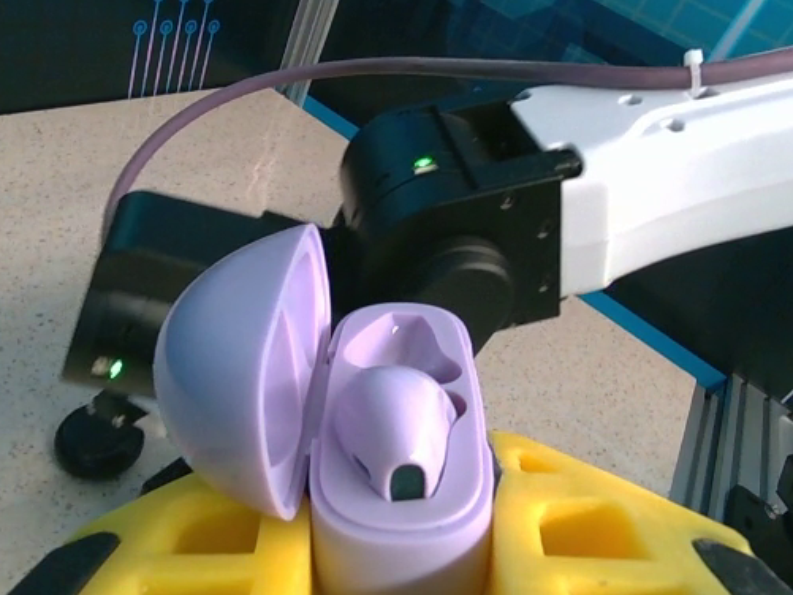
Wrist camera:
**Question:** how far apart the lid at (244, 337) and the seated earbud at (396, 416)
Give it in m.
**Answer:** 0.019m

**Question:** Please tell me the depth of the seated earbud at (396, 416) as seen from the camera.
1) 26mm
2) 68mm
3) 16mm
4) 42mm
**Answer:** 2

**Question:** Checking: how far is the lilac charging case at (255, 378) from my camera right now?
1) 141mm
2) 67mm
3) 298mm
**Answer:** 2

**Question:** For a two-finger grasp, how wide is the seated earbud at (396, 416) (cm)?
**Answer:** 1.4cm

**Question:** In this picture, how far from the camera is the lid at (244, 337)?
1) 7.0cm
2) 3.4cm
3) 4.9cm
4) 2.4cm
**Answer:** 1

